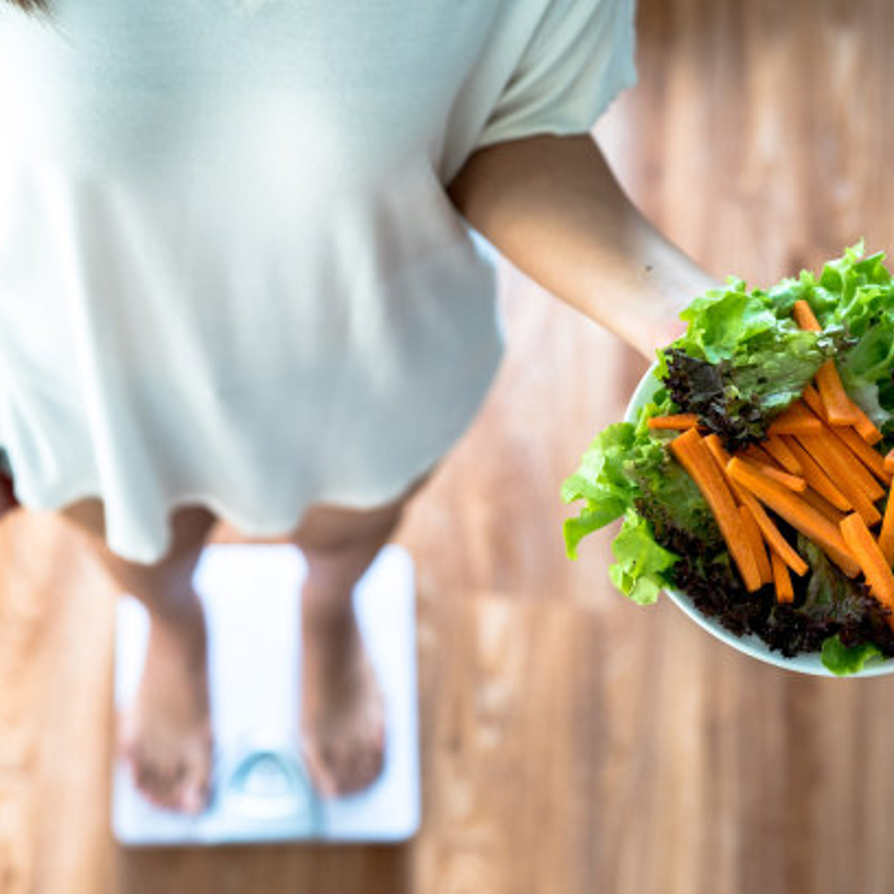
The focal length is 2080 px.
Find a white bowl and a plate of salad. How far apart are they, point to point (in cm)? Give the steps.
White bowl: pixel (750, 638), depth: about 109.2 cm
Plate of salad: pixel (840, 474), depth: about 108.3 cm
Gap across the image: about 9.8 cm
Depth gap = 109.2 - 108.3 = 0.9 cm
Total distance = sqrt(gap across the image^2 + depth gap^2) = sqrt(9.8^2 + 0.9^2) = 9.8 cm
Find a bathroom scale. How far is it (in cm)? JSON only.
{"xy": [272, 706], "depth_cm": 191.0}
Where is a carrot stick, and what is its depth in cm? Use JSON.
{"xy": [888, 594], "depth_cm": 106.6}
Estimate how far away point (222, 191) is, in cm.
118.6
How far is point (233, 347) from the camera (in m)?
1.32
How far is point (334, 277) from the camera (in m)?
1.27
